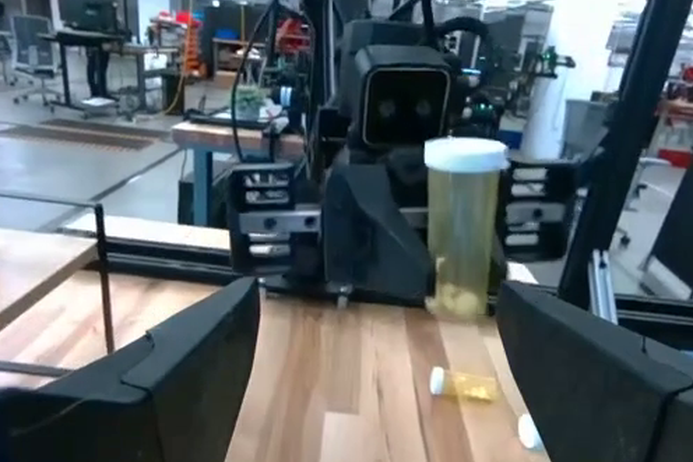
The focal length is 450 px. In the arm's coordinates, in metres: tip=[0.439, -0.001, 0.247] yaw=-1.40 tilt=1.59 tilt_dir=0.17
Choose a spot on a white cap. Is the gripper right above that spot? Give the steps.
White cap: at (460, 155)
Spot straight below the gripper: below the picture
Gap right in the picture ≈ 0.023 m
Gap up in the picture ≈ 0.044 m
Picture right, in the arm's axes = (cos(yaw), sin(yaw)) = (cos(-1.40), sin(-1.40)) = (0.170, -0.985)
Picture up, in the arm's axes = (-sin(yaw), cos(yaw)) = (0.985, 0.170)
Move = gap right × picture right + gap up × picture up = 0.023 × (0.170, -0.985) + 0.044 × (0.985, 0.170) = (0.047, -0.015) m
Target = tip + move = (0.439, -0.001) + (0.047, -0.015) = (0.486, -0.016) m
Length of the move = √(0.047² + (-0.015)²) = 0.049 m
Lined up (within 0.02 m)? 0.049 ≥ 0.02, so no
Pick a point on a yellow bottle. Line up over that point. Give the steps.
Yellow bottle: at (460, 385)
Spot straight below the gripper: below the picture
Gap right in the picture ≈ 0.130 m
Gap up in the picture ≈ 0.284 m
Picture right, in the arm's axes = (cos(yaw), sin(yaw)) = (cos(-1.40), sin(-1.40)) = (0.170, -0.985)
Picture up, in the arm's axes = (-sin(yaw), cos(yaw)) = (0.985, 0.170)
Move = gap right × picture right + gap up × picture up = 0.130 × (0.170, -0.985) + 0.284 × (0.985, 0.170) = (0.302, -0.080) m
Target = tip + move = (0.439, -0.001) + (0.302, -0.080) = (0.741, -0.081) m
Length of the move = √(0.302² + (-0.080)²) = 0.312 m
Lined up before the move (within 0.02 m)? 0.312 ≥ 0.02, so no
